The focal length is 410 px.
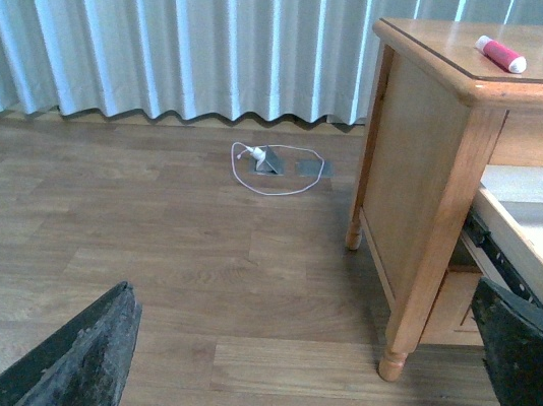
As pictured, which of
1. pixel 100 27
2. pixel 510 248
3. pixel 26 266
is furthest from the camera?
pixel 100 27

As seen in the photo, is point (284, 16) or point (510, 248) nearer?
point (510, 248)

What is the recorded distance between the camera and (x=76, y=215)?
106.8 cm

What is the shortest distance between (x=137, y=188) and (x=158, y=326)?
1.794ft

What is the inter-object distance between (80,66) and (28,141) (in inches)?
13.83

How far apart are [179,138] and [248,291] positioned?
845 millimetres

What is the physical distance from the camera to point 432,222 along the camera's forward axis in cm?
49.4

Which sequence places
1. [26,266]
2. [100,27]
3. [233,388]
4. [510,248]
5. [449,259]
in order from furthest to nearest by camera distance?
1. [100,27]
2. [26,266]
3. [233,388]
4. [449,259]
5. [510,248]

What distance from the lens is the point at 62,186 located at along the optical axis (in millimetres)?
1191

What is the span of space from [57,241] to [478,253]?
36.04 inches

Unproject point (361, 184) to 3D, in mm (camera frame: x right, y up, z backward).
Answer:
(195, 40, -891)

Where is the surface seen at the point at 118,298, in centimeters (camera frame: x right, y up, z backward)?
(-3.3, -2.1, -8.6)

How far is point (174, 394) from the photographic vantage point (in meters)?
0.645

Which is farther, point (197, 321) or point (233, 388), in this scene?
point (197, 321)

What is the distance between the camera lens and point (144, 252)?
95.7cm

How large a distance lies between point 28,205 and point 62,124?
602 mm

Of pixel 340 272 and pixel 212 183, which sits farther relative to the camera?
pixel 212 183

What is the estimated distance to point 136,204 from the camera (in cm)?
112.5

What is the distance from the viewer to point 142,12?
1423 mm

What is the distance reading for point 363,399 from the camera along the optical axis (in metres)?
0.654

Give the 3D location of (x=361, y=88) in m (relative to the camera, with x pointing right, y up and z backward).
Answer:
(0.344, 0.437, -1.577)

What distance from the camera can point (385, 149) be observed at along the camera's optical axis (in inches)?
28.86

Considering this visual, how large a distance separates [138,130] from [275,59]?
1.921ft
